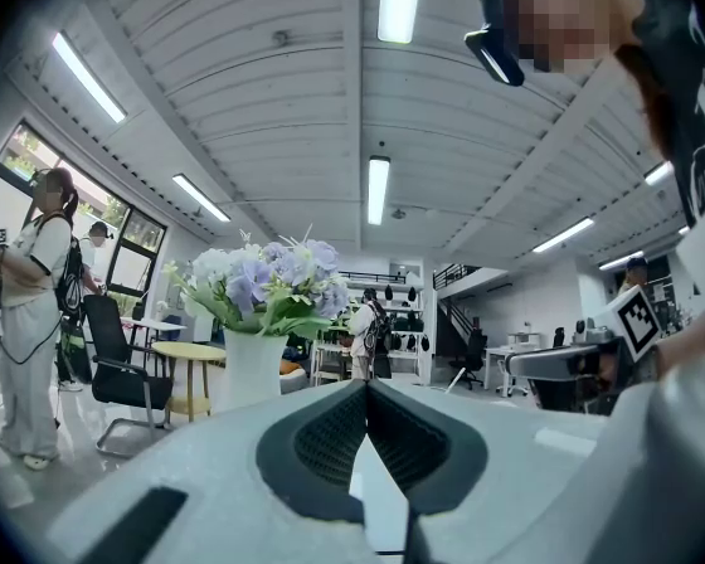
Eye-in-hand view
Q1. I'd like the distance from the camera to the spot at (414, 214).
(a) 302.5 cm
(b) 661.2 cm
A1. (a) 302.5 cm

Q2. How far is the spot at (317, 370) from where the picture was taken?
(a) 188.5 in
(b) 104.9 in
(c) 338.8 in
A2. (b) 104.9 in

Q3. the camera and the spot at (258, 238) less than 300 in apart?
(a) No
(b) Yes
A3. (b) Yes

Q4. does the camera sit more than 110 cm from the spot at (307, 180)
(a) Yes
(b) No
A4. (a) Yes

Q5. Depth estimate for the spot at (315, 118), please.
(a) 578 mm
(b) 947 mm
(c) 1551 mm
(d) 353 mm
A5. (c) 1551 mm

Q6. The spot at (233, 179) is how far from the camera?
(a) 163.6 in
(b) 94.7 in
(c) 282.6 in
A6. (b) 94.7 in

